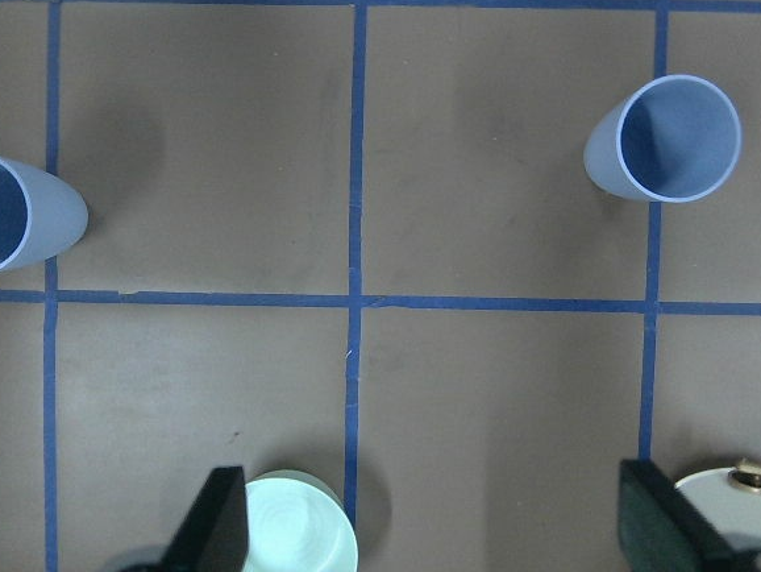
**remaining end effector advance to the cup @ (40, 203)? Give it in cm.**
25.1

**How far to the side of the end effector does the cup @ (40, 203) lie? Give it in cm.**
left: 24.2

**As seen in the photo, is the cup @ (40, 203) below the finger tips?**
no

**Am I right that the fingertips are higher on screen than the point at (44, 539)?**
yes

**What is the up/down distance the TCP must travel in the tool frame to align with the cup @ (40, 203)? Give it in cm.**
up: 6.8

